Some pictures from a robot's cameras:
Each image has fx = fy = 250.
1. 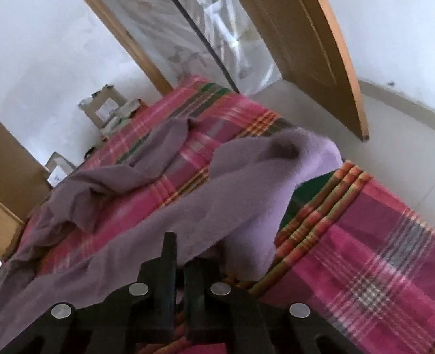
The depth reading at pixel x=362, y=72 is 118.4 centimetres.
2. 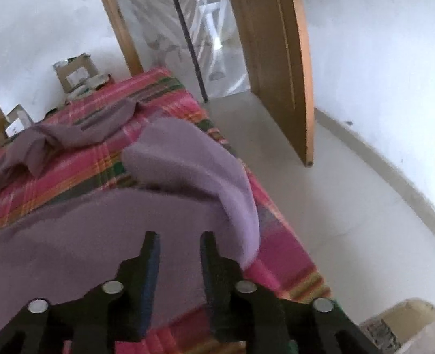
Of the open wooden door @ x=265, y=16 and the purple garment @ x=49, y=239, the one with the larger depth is the open wooden door.
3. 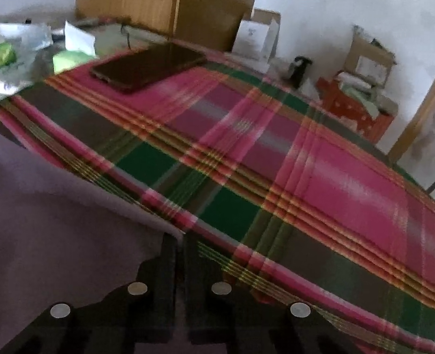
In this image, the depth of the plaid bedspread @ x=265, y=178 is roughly 21.7 centimetres.
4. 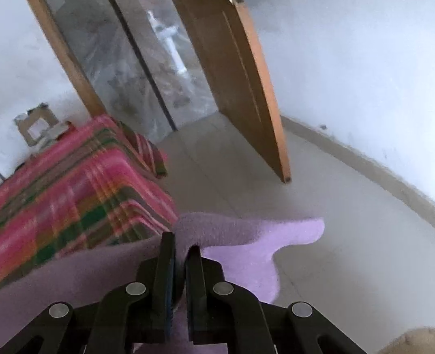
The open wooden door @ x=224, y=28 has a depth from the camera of 92.2 centimetres.
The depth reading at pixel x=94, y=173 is 35.0 centimetres.
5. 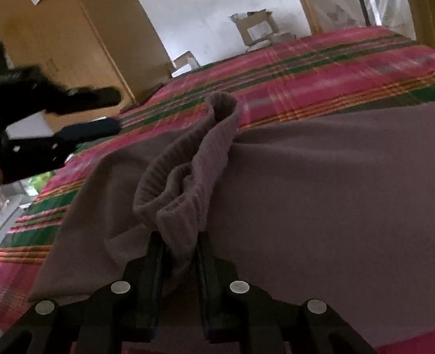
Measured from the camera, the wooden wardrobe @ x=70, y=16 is 92.3 centimetres away.
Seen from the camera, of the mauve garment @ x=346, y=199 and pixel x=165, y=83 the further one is pixel x=165, y=83.
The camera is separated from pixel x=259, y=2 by 119.9 centimetres.
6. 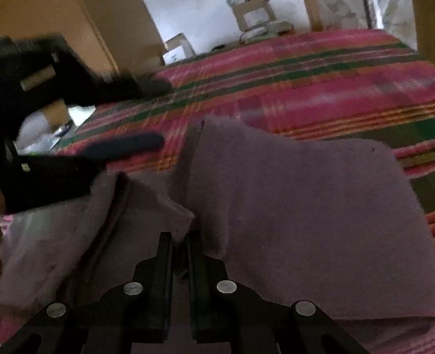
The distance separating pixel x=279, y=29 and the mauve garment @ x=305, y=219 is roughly 121.7 centimetres.
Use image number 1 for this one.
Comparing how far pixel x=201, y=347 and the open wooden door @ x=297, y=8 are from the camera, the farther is the open wooden door @ x=297, y=8.
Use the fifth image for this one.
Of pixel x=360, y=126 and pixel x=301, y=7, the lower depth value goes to pixel x=360, y=126.
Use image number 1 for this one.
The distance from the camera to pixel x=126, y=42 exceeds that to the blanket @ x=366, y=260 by 107.9 centimetres.
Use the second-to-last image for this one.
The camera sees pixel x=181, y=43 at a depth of 149.6 centimetres.
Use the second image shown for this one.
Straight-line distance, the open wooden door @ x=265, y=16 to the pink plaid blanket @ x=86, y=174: 118.7 centimetres.
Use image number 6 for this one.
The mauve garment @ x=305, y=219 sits 16.7 centimetres from the camera.
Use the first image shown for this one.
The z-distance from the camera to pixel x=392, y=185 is 84.4 centimetres.
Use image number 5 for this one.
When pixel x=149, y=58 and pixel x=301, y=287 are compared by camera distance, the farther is pixel x=149, y=58.
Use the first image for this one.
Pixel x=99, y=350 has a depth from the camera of 4.8 centimetres.
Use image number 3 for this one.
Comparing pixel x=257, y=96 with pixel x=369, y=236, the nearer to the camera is pixel x=369, y=236.
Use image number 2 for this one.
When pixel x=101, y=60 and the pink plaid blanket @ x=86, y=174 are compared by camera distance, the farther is pixel x=101, y=60.
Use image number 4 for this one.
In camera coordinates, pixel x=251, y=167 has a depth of 137.1 centimetres.
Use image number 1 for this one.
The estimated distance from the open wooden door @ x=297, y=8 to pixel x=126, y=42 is 94.0 centimetres.
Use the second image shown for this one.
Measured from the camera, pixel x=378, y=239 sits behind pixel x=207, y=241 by 74.4 centimetres.
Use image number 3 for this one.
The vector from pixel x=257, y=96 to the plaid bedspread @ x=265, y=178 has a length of 14.0 centimetres.
